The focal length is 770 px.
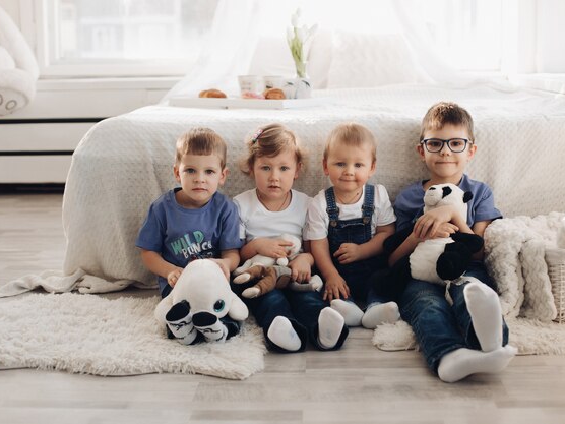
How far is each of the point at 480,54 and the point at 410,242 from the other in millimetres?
2611

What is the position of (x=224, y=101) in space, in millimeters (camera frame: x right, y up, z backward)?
(-232, 440, -3075)

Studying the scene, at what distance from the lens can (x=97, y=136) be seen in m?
2.52

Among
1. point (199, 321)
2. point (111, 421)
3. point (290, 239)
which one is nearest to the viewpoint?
point (111, 421)

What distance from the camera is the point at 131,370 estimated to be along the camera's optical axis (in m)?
1.84

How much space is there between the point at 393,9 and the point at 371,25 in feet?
1.48

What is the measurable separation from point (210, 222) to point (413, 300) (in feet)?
2.12

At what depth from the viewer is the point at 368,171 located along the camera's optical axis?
2.35 metres

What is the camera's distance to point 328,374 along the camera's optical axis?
1.82m

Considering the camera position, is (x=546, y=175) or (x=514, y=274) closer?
(x=514, y=274)

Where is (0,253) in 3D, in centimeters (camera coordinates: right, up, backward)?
(-110, -16, -303)

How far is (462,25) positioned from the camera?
4474 mm

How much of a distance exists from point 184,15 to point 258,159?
275 centimetres

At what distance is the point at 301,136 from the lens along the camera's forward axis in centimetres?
251

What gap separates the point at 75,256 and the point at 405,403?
1320mm

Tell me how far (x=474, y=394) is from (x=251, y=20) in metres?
2.63

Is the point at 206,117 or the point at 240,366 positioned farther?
the point at 206,117

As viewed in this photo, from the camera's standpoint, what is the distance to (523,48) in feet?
13.6

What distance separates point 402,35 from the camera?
13.1 ft

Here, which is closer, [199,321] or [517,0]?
[199,321]

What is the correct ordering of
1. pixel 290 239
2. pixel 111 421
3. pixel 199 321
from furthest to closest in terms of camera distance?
pixel 290 239, pixel 199 321, pixel 111 421

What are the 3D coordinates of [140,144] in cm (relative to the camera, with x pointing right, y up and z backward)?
(-46, 22, -250)

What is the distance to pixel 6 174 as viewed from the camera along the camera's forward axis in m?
4.51
